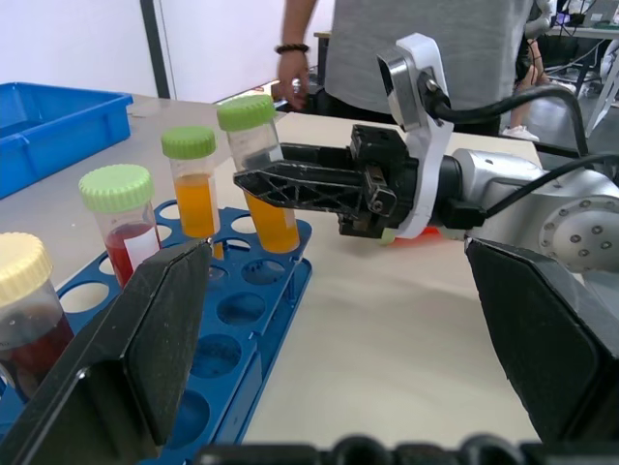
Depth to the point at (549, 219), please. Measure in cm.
22.0 cm
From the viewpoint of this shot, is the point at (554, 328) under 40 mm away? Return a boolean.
False
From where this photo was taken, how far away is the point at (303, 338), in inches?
10.1 in
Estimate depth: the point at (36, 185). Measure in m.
0.449 m
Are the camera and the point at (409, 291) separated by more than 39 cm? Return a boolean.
False
